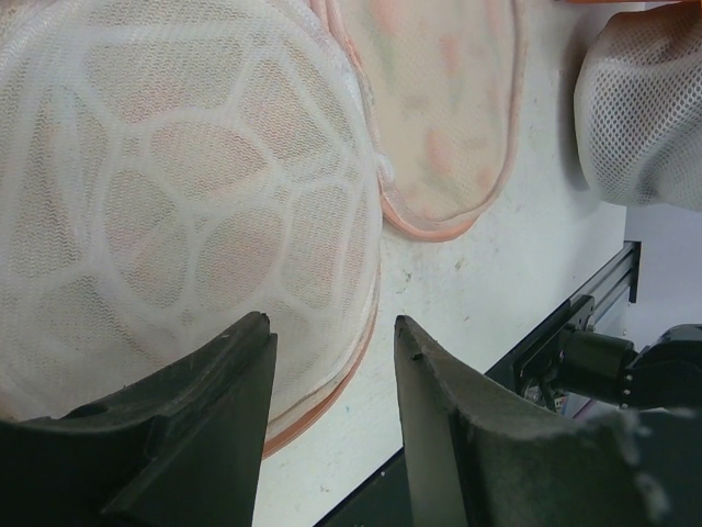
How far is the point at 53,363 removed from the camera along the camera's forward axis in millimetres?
128

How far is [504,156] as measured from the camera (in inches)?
12.38

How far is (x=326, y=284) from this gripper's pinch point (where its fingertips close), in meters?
0.044

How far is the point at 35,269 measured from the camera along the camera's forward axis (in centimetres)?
12.2

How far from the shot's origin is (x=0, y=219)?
0.112 m

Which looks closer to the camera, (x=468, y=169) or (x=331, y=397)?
(x=331, y=397)

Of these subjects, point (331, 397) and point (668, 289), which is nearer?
point (331, 397)

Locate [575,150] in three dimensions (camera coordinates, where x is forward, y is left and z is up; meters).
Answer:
(0.442, -0.208, 0.104)

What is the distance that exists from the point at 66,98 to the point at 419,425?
0.117 m

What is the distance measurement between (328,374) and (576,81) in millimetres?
373

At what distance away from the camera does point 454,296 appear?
0.313m

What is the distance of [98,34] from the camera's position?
122 millimetres

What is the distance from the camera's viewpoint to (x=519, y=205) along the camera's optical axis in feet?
1.212

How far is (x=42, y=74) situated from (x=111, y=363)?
84 millimetres

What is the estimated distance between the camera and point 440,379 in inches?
3.56

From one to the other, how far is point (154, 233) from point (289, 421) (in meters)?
0.080

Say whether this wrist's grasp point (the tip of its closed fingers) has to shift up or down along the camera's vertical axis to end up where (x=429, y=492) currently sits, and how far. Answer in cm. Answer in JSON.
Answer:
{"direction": "down", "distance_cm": 2.0}

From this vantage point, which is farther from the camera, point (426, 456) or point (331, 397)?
point (331, 397)

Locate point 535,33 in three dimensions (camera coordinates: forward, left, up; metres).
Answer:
(0.348, -0.135, 0.168)

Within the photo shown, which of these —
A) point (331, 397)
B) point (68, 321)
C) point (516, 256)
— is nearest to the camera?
point (68, 321)

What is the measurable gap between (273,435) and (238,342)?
66 millimetres

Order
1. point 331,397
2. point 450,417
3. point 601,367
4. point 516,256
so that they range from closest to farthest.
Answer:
point 450,417 → point 331,397 → point 516,256 → point 601,367

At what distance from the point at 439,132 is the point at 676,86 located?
0.666 ft

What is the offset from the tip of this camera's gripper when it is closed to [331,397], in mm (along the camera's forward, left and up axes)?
(34, 1, -33)

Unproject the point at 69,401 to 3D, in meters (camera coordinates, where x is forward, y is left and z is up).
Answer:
(0.132, 0.080, -0.039)

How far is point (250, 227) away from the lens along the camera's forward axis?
176 millimetres

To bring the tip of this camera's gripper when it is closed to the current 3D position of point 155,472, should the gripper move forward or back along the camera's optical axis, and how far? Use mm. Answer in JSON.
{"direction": "back", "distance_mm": 88}
